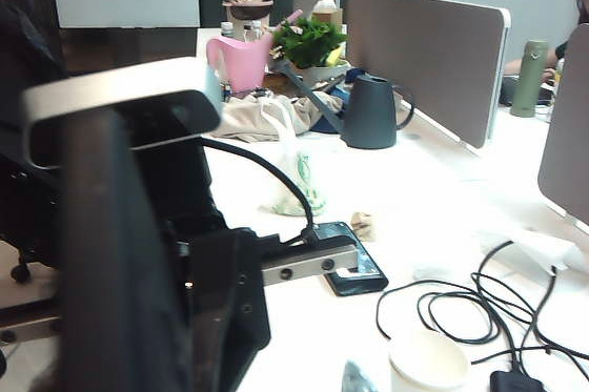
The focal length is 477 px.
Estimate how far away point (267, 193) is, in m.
0.929
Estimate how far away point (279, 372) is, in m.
0.564
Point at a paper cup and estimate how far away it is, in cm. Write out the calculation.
Position in the image: (425, 378)
Opposite edges: (390, 377), (468, 377)
Size in the image = 468 - 390 = 78 px
True size: about 6.9 cm
Distance = focal length * true size / size in the image = 477 * 6.9 / 78 = 42.2 cm
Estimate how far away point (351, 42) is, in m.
2.076
